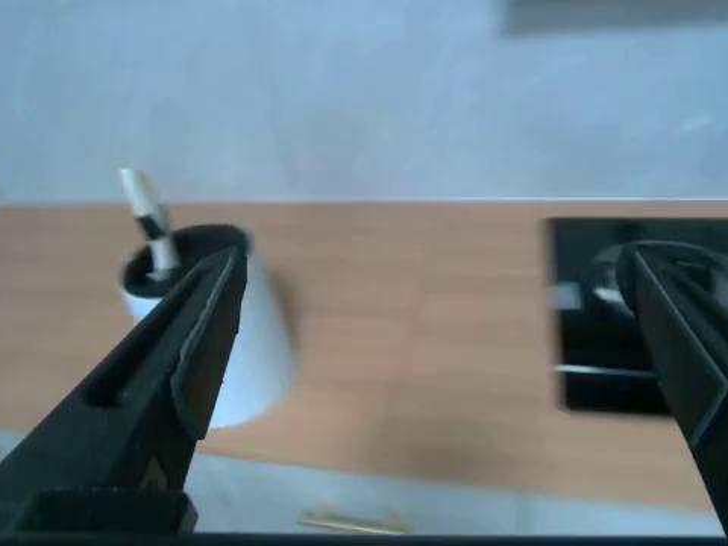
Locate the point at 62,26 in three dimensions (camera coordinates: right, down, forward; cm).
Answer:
(-56.4, -46.4, 96.4)

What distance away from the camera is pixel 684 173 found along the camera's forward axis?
0.853 metres

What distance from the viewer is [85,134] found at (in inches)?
43.77

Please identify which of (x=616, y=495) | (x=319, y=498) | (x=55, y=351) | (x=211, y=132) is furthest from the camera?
(x=211, y=132)

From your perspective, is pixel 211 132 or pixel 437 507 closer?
pixel 437 507

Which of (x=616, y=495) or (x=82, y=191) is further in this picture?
(x=82, y=191)

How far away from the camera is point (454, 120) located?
2.924 ft

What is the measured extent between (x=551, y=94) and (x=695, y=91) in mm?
229

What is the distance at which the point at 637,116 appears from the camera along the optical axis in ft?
2.664

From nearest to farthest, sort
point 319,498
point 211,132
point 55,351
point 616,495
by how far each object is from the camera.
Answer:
point 616,495, point 319,498, point 55,351, point 211,132

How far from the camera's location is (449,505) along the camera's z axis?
0.553 metres

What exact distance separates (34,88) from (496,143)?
957mm

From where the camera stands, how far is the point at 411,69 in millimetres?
853

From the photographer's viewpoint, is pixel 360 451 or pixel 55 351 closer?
pixel 360 451

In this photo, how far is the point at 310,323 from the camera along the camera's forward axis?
74.2 centimetres

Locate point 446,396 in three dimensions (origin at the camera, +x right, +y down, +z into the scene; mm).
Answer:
(101, 151, 593)

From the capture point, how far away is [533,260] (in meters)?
0.791

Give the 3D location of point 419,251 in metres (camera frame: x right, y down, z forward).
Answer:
(0.098, -0.037, 0.862)

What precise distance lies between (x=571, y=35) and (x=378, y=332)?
55.9cm

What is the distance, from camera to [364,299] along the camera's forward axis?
771 millimetres

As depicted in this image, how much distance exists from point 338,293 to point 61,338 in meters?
0.443

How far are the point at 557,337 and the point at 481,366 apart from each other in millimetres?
113

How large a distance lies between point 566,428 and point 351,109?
66.8 centimetres
